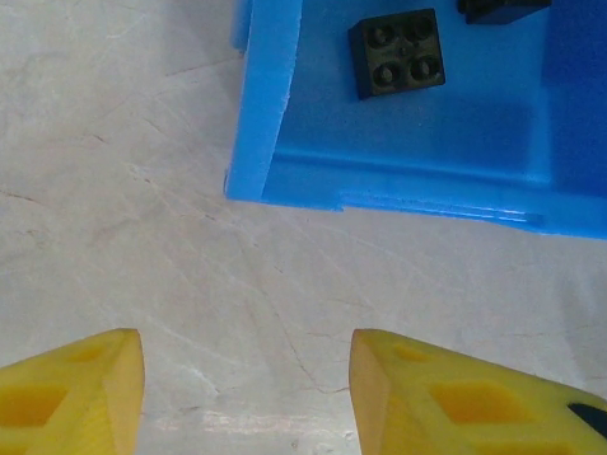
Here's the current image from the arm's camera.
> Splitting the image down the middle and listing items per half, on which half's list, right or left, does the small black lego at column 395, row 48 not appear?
left
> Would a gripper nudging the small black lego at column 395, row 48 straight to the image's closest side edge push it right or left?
right
